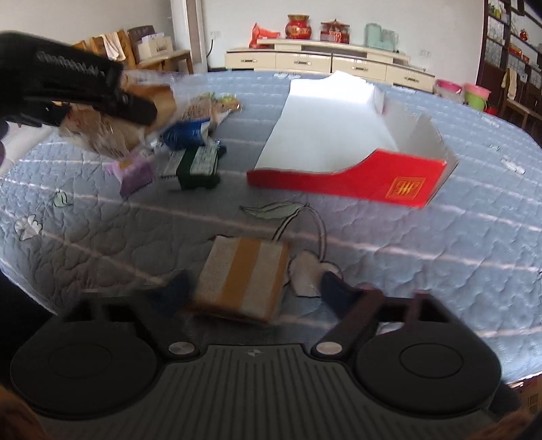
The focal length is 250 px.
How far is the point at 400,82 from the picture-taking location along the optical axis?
198.0cm

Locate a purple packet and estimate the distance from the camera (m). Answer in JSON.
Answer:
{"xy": [133, 173], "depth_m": 0.229}

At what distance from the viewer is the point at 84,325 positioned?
0.06 meters

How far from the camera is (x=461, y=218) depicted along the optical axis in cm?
18.3

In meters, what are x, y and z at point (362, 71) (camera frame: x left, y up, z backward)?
(-0.963, 1.421, -2.035)

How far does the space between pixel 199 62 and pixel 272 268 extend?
3.28m

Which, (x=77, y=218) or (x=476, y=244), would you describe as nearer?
(x=476, y=244)

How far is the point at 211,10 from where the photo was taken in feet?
7.19

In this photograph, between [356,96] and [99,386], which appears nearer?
[99,386]

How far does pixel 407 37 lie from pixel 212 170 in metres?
2.81

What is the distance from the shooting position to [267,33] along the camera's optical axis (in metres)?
2.26

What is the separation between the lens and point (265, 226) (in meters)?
0.19

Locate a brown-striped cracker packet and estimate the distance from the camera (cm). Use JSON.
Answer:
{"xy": [242, 283], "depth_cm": 13.2}

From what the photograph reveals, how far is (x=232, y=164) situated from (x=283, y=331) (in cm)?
17.4

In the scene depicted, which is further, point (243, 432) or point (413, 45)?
point (413, 45)

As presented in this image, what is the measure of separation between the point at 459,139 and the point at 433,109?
122mm

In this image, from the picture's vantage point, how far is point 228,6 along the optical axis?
83.61 inches

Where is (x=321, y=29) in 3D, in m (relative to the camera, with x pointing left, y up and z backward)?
(-0.609, 1.964, -2.066)

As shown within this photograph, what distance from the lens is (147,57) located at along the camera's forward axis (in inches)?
83.24

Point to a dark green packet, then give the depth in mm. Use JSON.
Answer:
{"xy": [198, 166], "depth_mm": 228}
